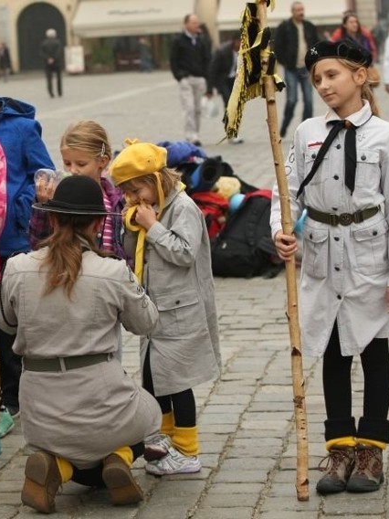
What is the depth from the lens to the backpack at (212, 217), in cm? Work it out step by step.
Edges: (194, 192), (215, 237)
Physical size across the view ≈ 36.2 cm
Apparent size = √((215 − 194)² + (237 − 192)²) = 50 px
Focal length ≈ 1460 px
Distance = focal length × physical size / apparent size = 1460 × 36.2 / 50 = 1057.0 cm
